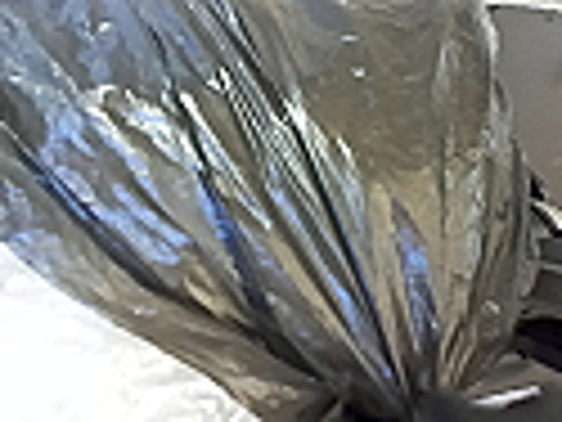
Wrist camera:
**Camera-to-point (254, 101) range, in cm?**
14.4 cm

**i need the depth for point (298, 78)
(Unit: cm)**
14.4 cm

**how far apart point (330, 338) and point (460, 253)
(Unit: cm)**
5.3 cm

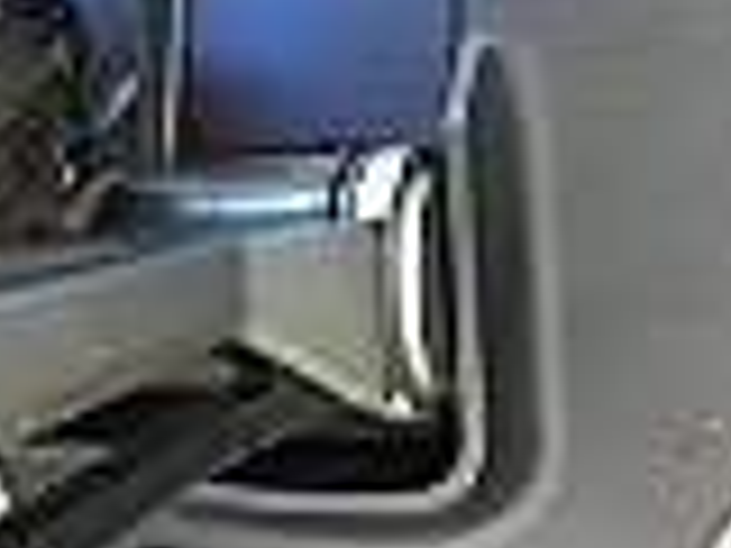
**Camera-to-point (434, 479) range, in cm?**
38.2 cm

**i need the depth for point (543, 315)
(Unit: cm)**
37.8 cm

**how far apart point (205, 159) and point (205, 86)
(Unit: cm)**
6.0 cm

